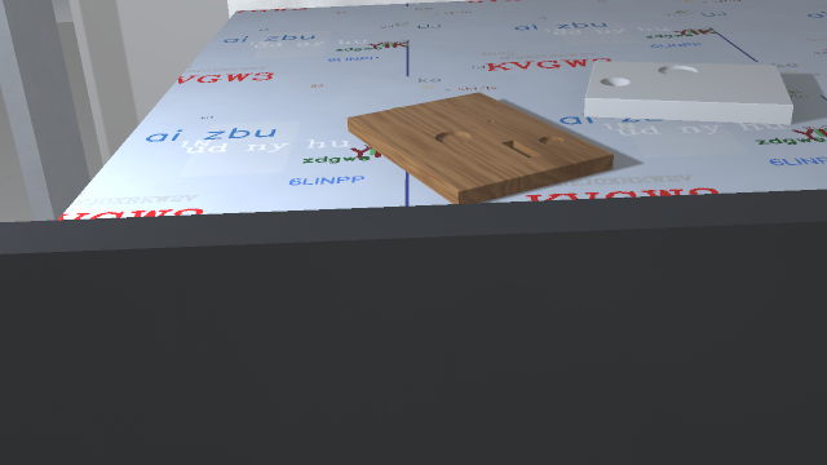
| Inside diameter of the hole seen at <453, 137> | 0.031 m |
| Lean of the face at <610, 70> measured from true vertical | 90 degrees |
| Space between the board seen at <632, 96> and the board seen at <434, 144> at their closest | 0.062 m |
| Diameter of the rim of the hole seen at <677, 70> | 0.039 m |
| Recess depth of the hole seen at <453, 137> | 0.004 m |
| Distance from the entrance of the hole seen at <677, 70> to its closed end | 0.004 m |
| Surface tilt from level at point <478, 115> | 0 degrees |
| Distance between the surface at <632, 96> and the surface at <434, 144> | 0.212 m |
